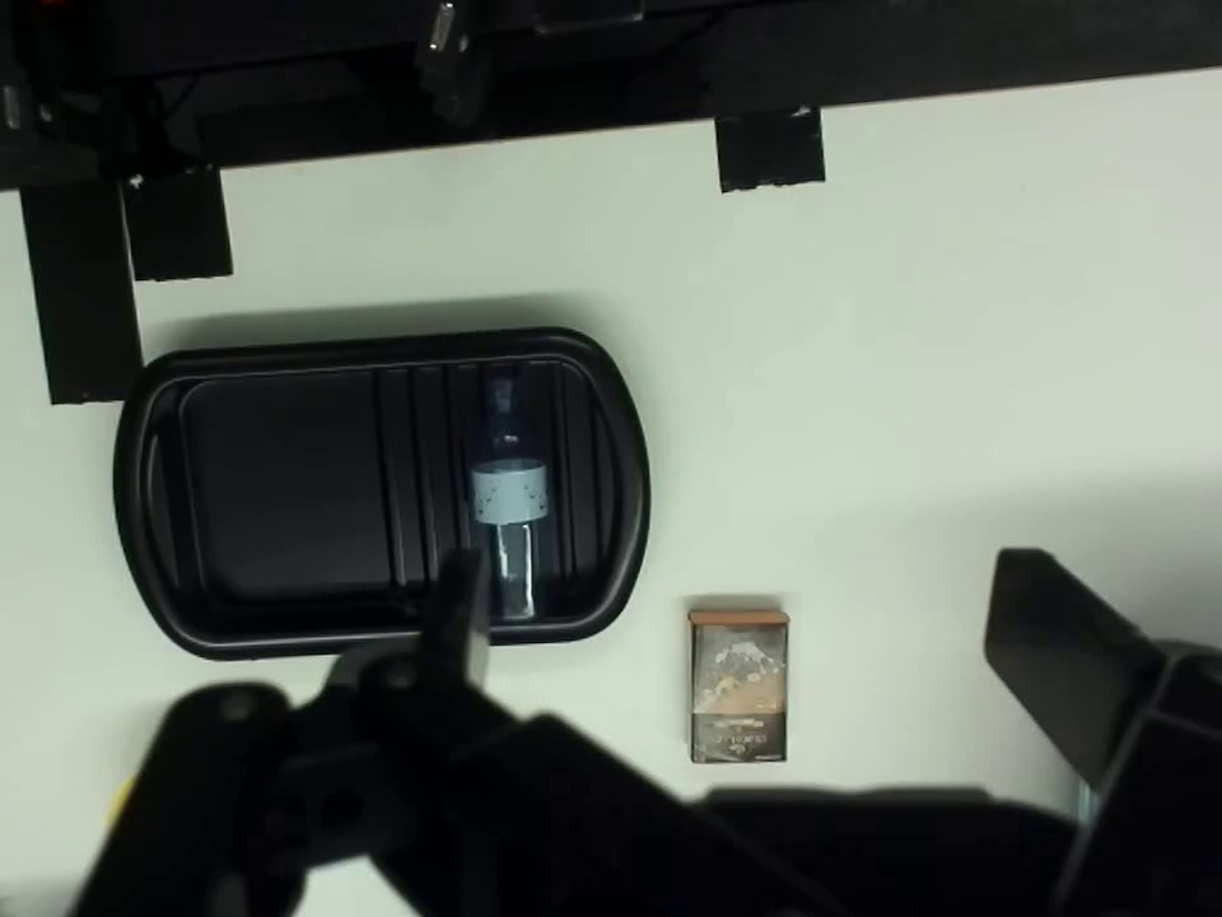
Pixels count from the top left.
Is the small box seen at [738, 688] more than 9 cm in width? (Y/N)
N
Please, the length of the small box seen at [738, 688]?
around 8.1 cm
The black tray seen at [289, 484] and the small box seen at [738, 688]: distance?
around 25.1 cm
Depth of the black tray seen at [289, 484] from the viewer?
around 47.6 cm
